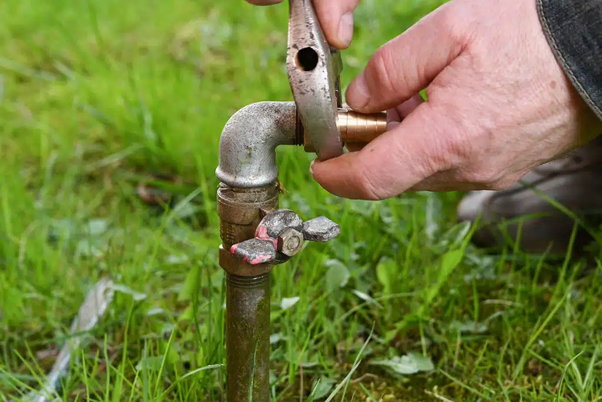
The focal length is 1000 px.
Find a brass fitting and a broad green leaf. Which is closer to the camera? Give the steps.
Brass fitting: at (243, 223), depth ~ 51.2 cm
Broad green leaf: at (406, 364), depth ~ 61.0 cm
Compare the depths: 51.2 < 61.0
Closer: brass fitting
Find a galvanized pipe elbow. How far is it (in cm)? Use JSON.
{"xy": [255, 143], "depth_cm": 49.9}
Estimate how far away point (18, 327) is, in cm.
65.7
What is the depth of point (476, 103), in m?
0.48
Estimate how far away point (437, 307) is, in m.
0.67
